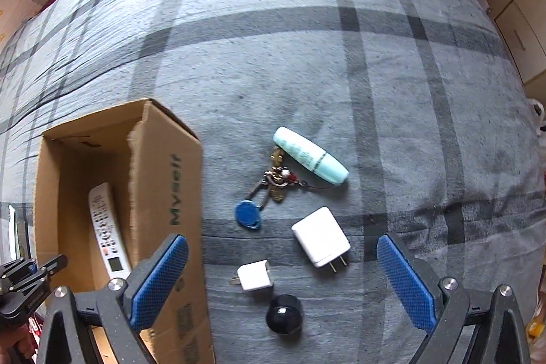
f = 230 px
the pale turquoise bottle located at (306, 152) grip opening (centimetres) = 2.6
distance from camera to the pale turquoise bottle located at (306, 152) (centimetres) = 23.6
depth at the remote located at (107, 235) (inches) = 9.1
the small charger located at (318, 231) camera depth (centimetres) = 21.9
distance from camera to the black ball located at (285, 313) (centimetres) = 19.7
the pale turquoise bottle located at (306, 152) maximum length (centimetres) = 9.0
